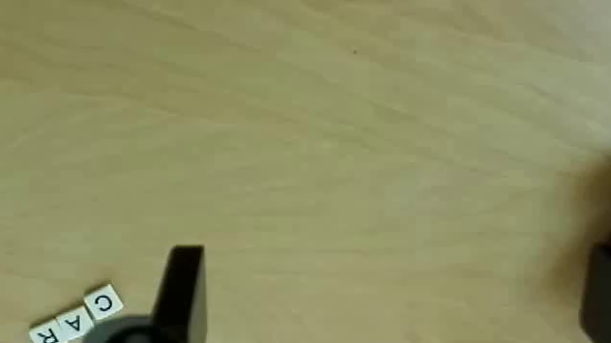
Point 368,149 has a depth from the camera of 46.0cm.
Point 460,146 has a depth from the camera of 47.5cm.
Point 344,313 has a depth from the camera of 49.2cm.
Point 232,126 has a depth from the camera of 43.3cm.
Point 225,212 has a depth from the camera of 44.8cm.
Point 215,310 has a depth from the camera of 46.8cm.
